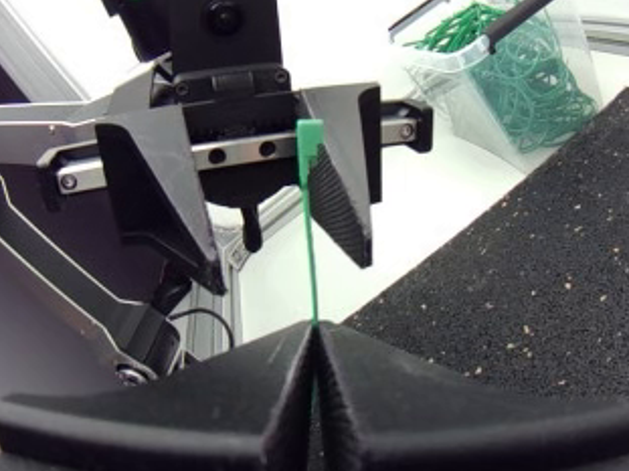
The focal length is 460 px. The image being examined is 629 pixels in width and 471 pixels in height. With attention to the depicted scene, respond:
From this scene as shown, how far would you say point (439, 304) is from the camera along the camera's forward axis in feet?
1.386

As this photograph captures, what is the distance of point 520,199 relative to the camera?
0.447 m

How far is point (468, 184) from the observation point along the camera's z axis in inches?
21.72

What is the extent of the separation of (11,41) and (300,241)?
610mm

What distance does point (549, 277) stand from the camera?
35.4 centimetres

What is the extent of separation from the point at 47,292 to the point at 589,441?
441 millimetres

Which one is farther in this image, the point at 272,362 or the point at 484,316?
the point at 484,316

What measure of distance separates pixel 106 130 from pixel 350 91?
88 mm

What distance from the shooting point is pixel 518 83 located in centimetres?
42.4

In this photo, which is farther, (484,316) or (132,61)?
(132,61)

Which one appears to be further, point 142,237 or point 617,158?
point 617,158

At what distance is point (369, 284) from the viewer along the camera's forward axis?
540mm

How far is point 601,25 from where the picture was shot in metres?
0.521

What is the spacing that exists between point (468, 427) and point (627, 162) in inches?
17.53

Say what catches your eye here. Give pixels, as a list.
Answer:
- transparent bin (490,9)

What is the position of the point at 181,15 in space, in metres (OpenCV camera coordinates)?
(-0.055, -0.090, 0.167)

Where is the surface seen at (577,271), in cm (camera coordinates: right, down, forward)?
(21.7, 3.3, 33.6)

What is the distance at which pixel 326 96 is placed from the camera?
0.156 m
